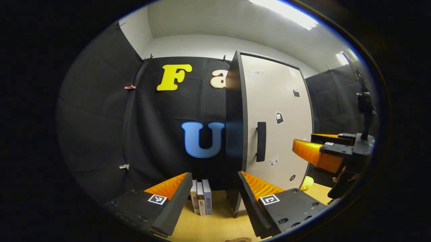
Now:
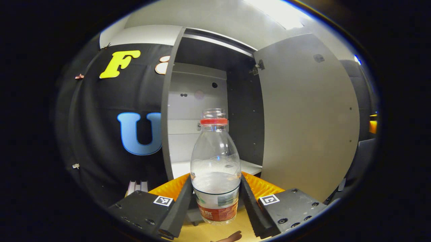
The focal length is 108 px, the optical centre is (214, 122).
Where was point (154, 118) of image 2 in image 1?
[215, 127]
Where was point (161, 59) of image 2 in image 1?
[213, 73]
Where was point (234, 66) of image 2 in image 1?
hidden
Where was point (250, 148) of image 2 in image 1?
hidden
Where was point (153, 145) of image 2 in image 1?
[212, 149]
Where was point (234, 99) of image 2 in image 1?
hidden
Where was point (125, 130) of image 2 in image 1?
[189, 137]
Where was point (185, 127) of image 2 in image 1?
hidden
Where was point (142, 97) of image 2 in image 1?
[203, 109]
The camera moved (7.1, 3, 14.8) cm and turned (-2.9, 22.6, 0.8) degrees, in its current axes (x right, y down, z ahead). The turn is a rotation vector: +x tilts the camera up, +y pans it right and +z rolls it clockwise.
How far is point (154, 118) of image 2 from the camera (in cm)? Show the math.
Match in image 1: (215, 127)
Lens distortion: too large to triangulate
Depth ≈ 59.3 cm
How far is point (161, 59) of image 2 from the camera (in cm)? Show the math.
Match in image 1: (213, 73)
Lens distortion: too large to triangulate
Depth ≈ 64.4 cm
